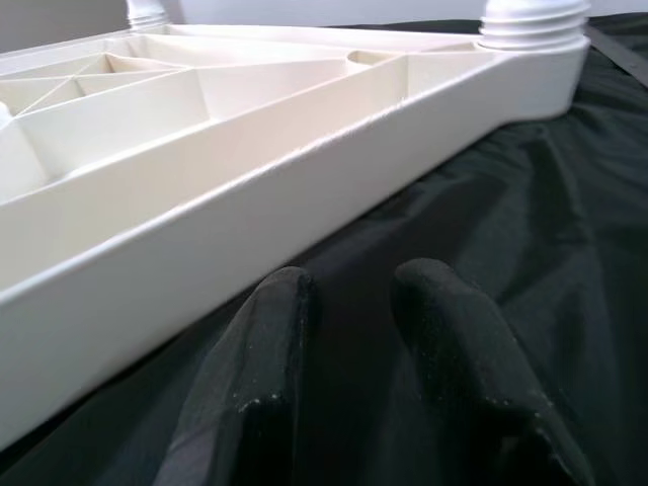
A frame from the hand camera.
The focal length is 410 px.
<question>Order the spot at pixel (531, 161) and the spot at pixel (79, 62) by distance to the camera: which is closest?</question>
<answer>the spot at pixel (531, 161)</answer>
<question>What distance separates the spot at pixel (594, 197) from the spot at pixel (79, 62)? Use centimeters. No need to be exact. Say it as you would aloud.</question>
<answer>thirty-nine centimetres</answer>
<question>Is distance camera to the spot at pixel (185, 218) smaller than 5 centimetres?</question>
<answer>no</answer>
